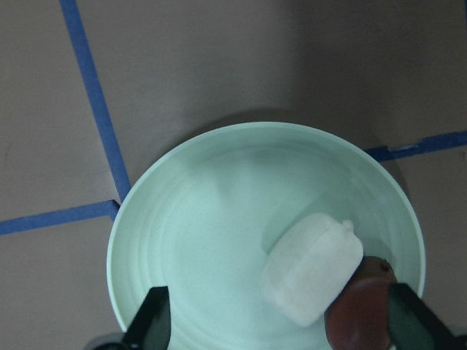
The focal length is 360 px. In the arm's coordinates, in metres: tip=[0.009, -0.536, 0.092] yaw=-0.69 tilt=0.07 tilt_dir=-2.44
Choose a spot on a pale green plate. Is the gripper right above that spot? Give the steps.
Pale green plate: pixel (201, 221)
Where the gripper would land: (269, 229)
Gap right in the picture: about -0.045 m
Gap up in the picture: about 0.008 m
Picture right, in the arm's axes = (cos(yaw), sin(yaw)) = (cos(-0.69), sin(-0.69)) = (0.771, -0.637)
Picture up, in the arm's axes = (-sin(yaw), cos(yaw)) = (0.637, 0.771)
Move = gap right * picture right + gap up * picture up = -0.045 * (0.771, -0.637) + 0.008 * (0.637, 0.771) = (-0.030, 0.035) m
Goal = tip + move = (0.009, -0.536) + (-0.030, 0.035) = (-0.021, -0.501) m
Length of the move = sqrt((-0.030)^2 + 0.035^2) = 0.046 m
Lined up (within 0.02 m)? 0.046 >= 0.02, so no
